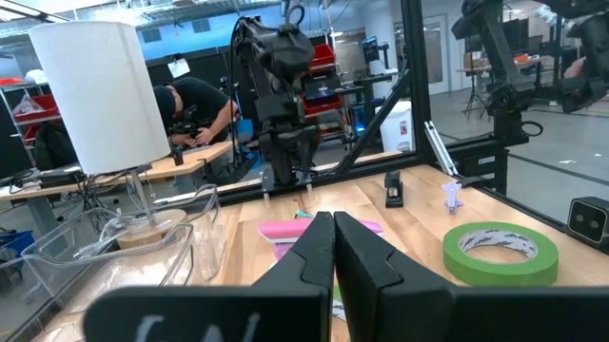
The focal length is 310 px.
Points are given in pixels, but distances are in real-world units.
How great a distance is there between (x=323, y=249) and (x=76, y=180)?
2.81 metres

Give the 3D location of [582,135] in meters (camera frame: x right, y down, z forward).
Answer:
(2.937, -0.414, 3.246)

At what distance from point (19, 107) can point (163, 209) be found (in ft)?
15.23

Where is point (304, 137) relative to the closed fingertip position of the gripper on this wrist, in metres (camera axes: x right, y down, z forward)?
(-0.014, -0.081, 0.406)

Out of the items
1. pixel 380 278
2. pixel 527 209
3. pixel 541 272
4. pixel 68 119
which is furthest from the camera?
pixel 68 119

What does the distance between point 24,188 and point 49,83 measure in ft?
7.81

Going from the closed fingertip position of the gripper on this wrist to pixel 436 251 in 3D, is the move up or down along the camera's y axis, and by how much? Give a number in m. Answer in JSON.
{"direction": "down", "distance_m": 0.089}

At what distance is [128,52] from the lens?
558 mm

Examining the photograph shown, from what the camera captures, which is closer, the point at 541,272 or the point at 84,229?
the point at 541,272

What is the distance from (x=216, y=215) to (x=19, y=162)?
4842mm

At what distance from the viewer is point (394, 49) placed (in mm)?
4179

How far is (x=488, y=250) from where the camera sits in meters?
0.40

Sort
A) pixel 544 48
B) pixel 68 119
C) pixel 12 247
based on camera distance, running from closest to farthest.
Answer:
pixel 68 119, pixel 12 247, pixel 544 48

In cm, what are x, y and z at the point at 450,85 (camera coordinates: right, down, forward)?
(197.8, -121.9, 422.7)

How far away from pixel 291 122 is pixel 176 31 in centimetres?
439.1

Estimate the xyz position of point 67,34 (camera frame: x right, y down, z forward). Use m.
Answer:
(-0.390, -0.227, 0.495)

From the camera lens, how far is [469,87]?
4.21 meters

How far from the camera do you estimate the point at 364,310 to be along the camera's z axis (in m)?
0.07

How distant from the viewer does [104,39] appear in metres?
0.52

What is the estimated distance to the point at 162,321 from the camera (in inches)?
1.39

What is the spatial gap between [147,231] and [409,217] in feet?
1.72

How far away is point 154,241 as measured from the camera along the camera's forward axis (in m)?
0.61

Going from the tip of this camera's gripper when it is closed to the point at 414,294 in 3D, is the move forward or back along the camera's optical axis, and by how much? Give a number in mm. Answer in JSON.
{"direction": "back", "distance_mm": 64}

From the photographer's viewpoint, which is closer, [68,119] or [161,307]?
[161,307]

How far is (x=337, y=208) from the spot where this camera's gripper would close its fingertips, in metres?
0.54

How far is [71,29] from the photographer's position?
49.5 centimetres

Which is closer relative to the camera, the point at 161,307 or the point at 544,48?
the point at 161,307
